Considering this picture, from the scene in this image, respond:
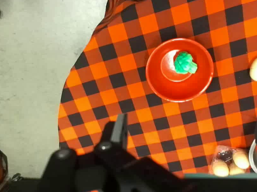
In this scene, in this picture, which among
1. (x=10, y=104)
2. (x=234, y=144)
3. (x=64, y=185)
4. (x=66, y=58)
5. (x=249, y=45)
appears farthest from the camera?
(x=10, y=104)

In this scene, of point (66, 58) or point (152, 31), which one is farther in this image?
point (66, 58)

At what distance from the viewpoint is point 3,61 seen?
5.283 feet

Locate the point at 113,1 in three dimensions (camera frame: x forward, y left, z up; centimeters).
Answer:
(81.6, 5.1, 32.9)

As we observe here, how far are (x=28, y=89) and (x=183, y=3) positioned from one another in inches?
54.31

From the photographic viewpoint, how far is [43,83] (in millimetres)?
1622

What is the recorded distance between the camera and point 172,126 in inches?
27.48

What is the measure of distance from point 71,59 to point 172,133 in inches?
40.00

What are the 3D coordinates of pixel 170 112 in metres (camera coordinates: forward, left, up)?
(0.682, -0.123, -0.050)

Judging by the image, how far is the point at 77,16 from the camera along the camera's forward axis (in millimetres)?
1412

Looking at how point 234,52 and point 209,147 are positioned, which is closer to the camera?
point 234,52

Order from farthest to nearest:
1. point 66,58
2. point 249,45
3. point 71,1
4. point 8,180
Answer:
point 8,180 → point 66,58 → point 71,1 → point 249,45

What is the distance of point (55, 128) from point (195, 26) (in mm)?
1426

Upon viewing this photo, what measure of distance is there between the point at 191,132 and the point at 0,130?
5.327 ft

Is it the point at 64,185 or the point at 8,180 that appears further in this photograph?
the point at 8,180

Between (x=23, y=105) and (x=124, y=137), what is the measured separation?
5.722 feet

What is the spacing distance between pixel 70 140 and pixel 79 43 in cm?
84.9

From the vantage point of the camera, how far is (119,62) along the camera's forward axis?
2.122 ft

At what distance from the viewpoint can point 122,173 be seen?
0.096m

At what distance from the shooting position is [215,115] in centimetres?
66.2

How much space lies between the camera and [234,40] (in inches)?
22.66

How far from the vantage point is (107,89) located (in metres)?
0.684

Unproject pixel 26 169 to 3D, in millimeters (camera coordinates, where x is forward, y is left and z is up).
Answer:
(1955, 814, -596)
